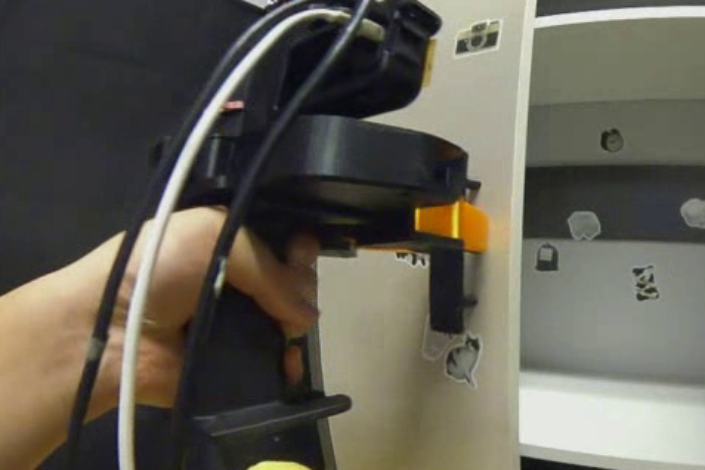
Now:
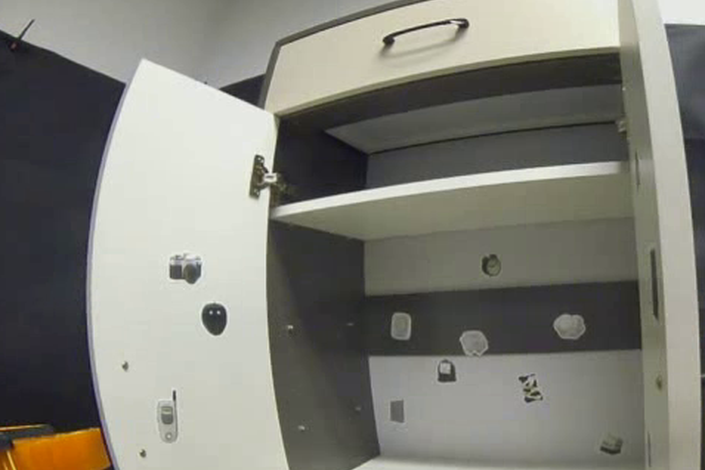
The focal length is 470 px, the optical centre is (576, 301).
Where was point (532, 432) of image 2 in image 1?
[643, 337]
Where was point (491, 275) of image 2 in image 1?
[610, 151]
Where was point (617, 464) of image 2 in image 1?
out of view
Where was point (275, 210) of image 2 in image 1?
hidden
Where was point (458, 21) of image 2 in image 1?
out of view
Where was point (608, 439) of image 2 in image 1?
out of view
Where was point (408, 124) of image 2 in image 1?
out of view
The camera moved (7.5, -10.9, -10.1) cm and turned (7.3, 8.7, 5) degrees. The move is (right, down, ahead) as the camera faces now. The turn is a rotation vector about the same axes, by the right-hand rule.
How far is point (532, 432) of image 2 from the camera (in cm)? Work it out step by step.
Match in image 1: (643, 337)
Lens distortion: too large to triangulate
Depth ≈ 76.1 cm
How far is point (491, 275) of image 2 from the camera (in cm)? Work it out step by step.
Match in image 1: (610, 151)
Lens distortion: too large to triangulate
Depth ≈ 77.2 cm
